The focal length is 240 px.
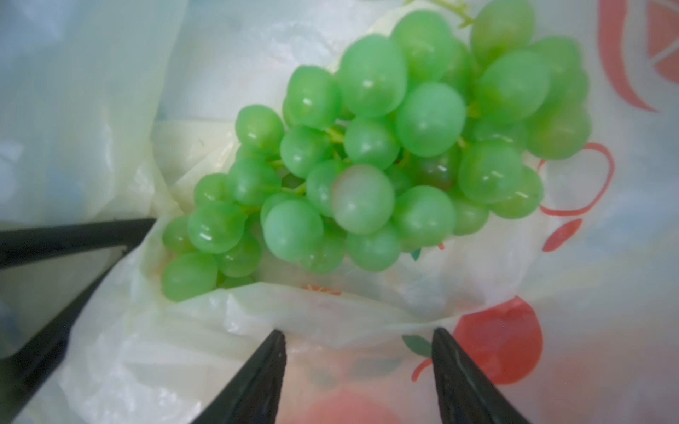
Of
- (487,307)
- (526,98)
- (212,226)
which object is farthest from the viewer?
(487,307)

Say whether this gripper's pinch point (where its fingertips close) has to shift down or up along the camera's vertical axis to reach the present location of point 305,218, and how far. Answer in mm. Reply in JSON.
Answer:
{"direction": "up", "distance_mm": 47}

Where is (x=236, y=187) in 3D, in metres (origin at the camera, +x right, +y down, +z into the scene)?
(-0.046, -0.007, 0.095)

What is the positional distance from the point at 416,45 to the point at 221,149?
0.326 ft

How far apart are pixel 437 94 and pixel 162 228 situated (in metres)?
0.125

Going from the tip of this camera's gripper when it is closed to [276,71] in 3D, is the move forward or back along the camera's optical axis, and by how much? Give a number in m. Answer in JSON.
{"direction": "forward", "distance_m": 0.019}

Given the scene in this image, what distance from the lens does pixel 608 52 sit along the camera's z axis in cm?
9.7

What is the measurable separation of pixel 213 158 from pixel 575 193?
17.2 centimetres

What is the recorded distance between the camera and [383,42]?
6.8cm

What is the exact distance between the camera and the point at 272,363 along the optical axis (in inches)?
3.03

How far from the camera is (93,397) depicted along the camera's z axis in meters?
0.084

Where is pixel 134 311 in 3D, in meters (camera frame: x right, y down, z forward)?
(-0.085, 0.038, 0.092)

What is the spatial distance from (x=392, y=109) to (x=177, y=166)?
0.114 meters

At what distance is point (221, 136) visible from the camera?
0.120 meters

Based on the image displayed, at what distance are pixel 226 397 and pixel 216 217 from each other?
57mm

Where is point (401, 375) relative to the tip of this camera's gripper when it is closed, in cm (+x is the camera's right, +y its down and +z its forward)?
(2.4, 2.7, 2.3)

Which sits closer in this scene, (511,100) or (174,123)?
(511,100)

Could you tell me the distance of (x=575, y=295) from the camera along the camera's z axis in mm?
109

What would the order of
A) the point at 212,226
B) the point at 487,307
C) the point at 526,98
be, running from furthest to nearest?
the point at 487,307, the point at 212,226, the point at 526,98

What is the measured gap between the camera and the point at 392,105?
7.2cm

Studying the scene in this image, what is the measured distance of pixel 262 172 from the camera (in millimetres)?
95

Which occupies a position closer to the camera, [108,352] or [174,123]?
[108,352]

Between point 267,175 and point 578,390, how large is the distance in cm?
16.8

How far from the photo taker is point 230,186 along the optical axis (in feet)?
0.320

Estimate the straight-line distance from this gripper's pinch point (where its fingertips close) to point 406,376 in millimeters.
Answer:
44

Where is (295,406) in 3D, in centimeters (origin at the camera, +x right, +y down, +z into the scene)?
(-3.0, 9.7, 12.3)
